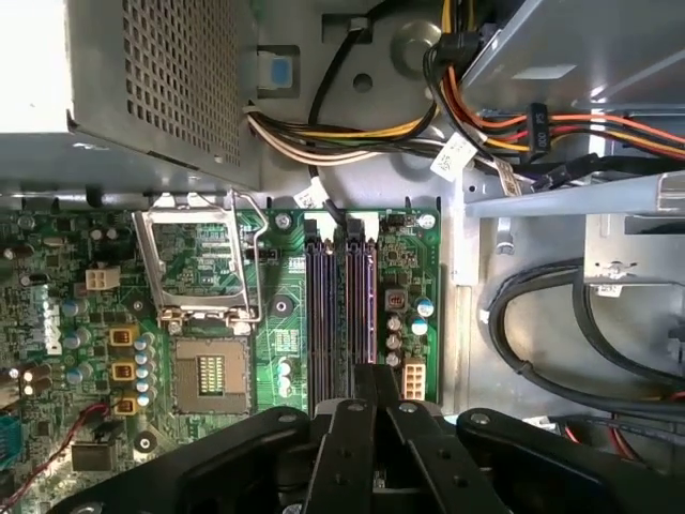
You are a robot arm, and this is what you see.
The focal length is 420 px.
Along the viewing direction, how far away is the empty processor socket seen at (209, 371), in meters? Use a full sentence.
The z-distance from the camera to the empty processor socket seen at (209, 371) is 0.22 m.
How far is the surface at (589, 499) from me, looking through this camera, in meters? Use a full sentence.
Measured from the camera, the surface at (589, 499) is 0.08 m away.
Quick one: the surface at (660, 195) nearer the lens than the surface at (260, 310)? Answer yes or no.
Yes.
